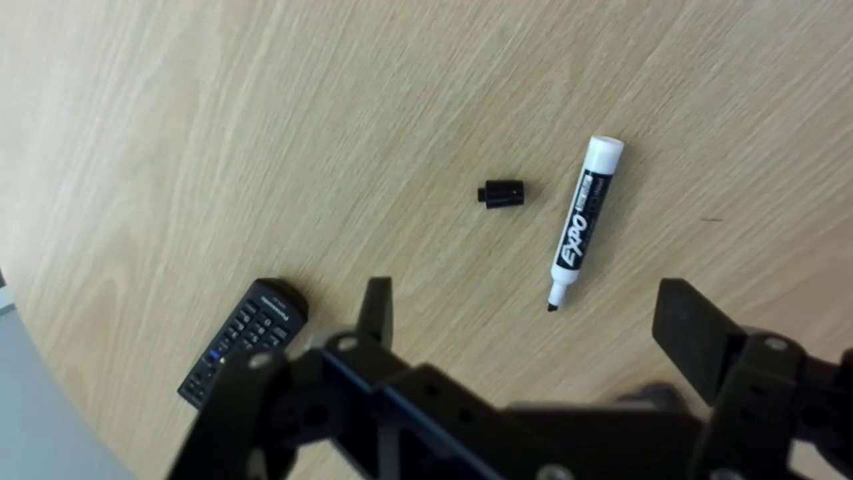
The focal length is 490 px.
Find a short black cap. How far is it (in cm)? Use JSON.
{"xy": [502, 194], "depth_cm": 30.5}
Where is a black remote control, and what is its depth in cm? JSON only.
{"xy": [243, 334], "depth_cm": 39.0}
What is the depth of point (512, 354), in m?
0.364
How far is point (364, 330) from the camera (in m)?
0.125
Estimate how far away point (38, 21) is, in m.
0.363
